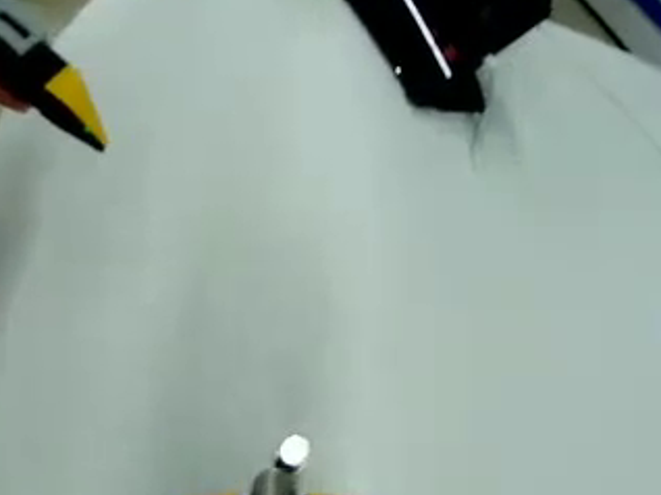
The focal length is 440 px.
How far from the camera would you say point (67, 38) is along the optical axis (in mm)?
385

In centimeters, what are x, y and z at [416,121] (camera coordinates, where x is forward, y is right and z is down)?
(34.3, 7.2, -10.3)

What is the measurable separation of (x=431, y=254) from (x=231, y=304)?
0.13m

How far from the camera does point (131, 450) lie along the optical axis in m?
0.19

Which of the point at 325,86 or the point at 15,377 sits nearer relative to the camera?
the point at 15,377

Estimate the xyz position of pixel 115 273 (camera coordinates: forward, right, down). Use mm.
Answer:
(243, -130, 14)

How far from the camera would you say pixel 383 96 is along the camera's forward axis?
35.6 centimetres

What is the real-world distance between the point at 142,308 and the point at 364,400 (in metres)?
0.14

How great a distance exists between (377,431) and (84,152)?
285 millimetres

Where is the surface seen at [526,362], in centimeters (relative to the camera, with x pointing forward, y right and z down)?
(24.4, 12.3, 6.7)

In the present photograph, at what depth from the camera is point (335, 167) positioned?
0.30 meters

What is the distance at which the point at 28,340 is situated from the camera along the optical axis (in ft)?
0.70

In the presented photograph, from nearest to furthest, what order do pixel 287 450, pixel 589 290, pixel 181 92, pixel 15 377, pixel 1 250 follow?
pixel 287 450
pixel 15 377
pixel 1 250
pixel 589 290
pixel 181 92

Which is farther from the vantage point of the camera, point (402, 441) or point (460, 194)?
point (460, 194)

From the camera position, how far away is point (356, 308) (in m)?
0.25

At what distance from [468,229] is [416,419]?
134 mm

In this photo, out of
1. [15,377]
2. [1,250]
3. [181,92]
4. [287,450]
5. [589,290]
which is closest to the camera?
[287,450]

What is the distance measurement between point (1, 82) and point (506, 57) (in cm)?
46.6

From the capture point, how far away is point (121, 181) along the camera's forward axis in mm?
280

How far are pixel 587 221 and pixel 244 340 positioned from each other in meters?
0.28

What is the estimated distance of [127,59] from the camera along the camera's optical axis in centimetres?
36.1

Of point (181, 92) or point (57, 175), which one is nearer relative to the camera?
point (57, 175)

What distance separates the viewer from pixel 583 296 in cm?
27.5
